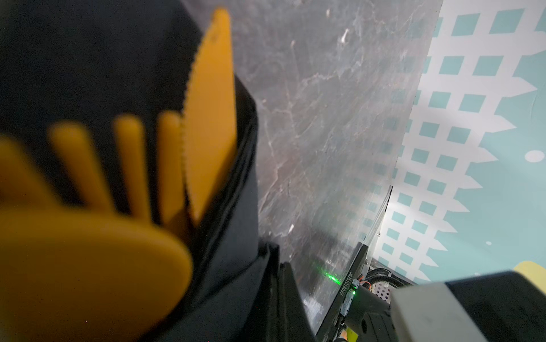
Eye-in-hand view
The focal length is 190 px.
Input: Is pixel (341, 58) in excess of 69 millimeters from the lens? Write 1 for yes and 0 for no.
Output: 1
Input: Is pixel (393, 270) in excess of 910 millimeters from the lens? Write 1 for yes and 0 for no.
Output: 0
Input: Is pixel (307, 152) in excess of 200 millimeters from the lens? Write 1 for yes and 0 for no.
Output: 0
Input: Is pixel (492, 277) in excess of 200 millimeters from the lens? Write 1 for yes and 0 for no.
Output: 0
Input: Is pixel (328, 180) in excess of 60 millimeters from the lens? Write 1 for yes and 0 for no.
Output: 1
